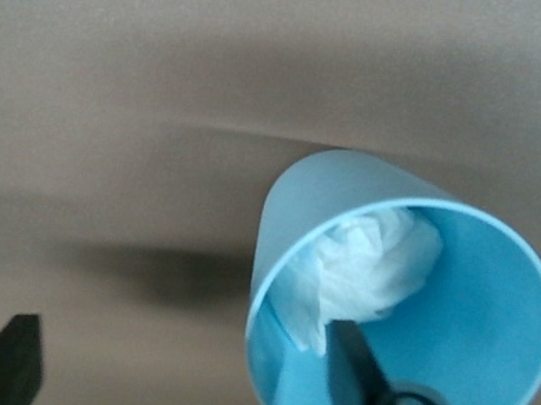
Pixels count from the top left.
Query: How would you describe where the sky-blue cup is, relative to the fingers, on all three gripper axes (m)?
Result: Move the gripper 0.085 m to the right, 0.007 m up and 0.005 m back.
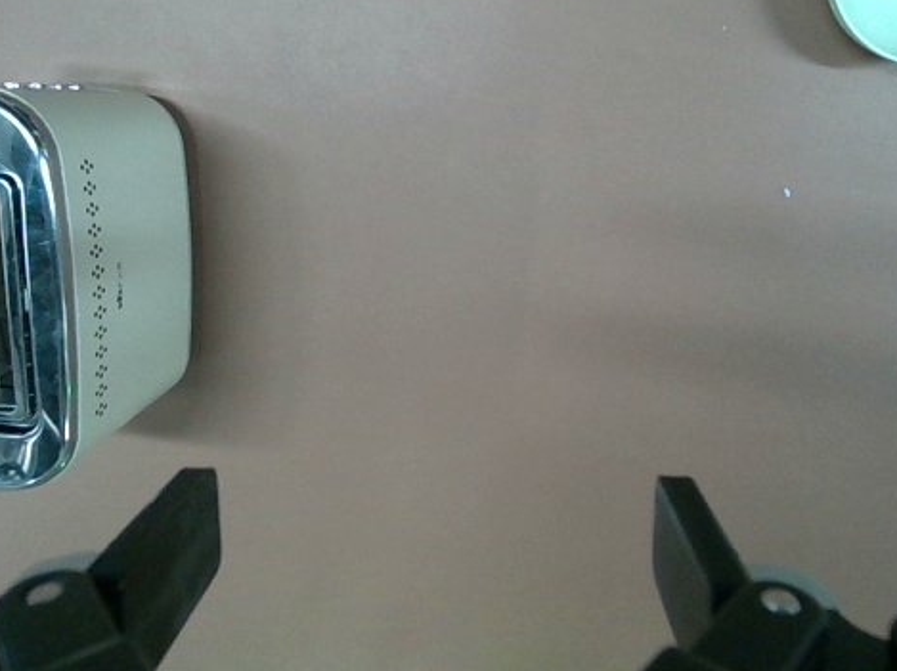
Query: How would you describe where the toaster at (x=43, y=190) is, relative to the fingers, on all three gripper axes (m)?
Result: Move the gripper 0.245 m to the left, 0.065 m up and 0.267 m forward.
